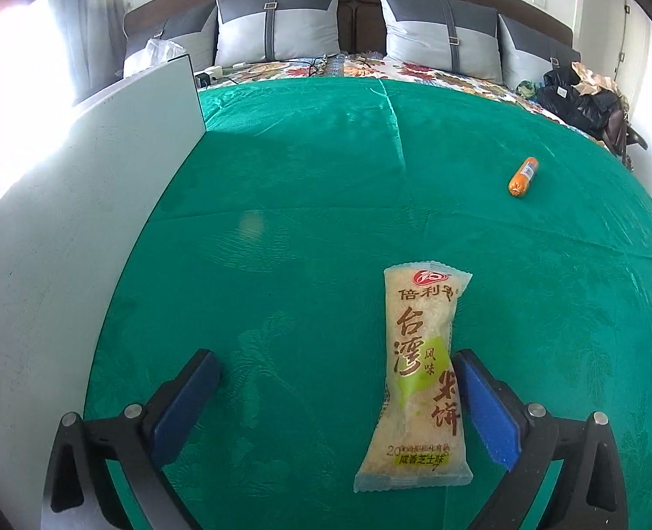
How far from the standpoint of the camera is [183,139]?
215mm

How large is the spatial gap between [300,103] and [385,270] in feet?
0.906

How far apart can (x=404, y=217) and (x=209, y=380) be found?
0.459ft

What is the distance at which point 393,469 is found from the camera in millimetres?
70

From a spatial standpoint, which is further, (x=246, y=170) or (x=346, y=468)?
(x=246, y=170)

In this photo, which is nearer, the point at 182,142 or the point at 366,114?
the point at 182,142

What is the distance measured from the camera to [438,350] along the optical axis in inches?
3.58

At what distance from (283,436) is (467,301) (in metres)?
0.107

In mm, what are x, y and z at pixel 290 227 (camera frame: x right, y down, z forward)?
(-21, -22, 159)

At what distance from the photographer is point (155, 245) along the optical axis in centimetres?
15.5

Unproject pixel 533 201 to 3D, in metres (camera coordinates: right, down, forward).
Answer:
(0.179, -0.057, 0.179)

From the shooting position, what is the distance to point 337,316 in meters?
0.123

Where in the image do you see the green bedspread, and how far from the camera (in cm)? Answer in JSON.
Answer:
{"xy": [329, 192], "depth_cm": 17.9}

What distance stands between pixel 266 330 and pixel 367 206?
99mm

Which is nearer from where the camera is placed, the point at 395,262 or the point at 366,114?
the point at 395,262

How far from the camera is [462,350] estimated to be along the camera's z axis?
0.328 feet

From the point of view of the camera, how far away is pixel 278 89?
0.351 meters

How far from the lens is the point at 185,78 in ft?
0.636
